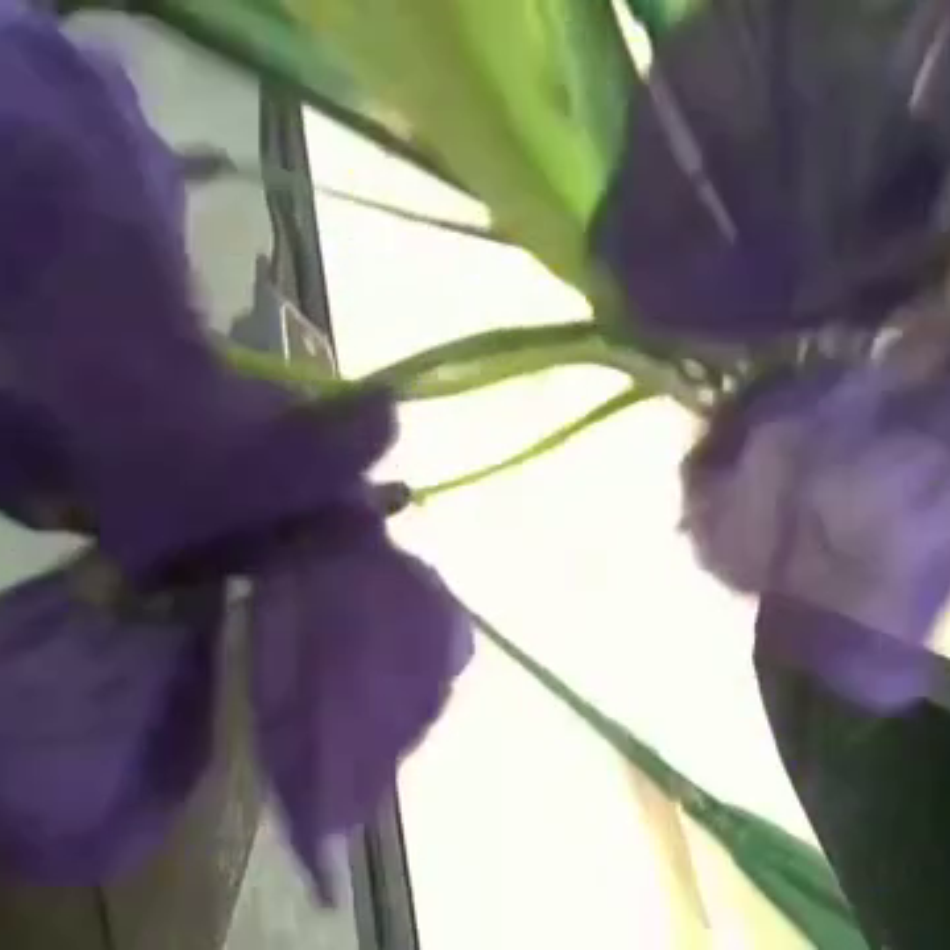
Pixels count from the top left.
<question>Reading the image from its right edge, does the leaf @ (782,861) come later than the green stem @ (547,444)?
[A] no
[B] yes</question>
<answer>[A]</answer>
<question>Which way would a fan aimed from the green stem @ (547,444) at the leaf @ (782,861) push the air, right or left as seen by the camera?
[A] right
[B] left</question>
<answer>[A]</answer>
